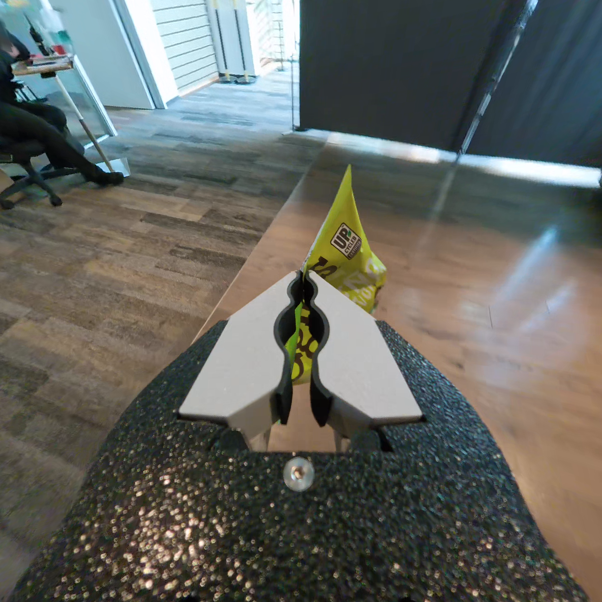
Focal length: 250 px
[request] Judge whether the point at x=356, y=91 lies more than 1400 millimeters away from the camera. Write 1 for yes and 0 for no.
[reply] 1
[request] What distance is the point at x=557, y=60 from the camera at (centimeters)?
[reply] 178.2 centimeters
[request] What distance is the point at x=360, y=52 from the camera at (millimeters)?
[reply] 2222 millimeters
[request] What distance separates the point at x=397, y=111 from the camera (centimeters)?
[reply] 238.5 centimeters
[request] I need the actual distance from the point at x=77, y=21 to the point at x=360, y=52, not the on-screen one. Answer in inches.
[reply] 136.3 inches
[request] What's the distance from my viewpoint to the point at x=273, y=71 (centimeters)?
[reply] 475.6 centimeters
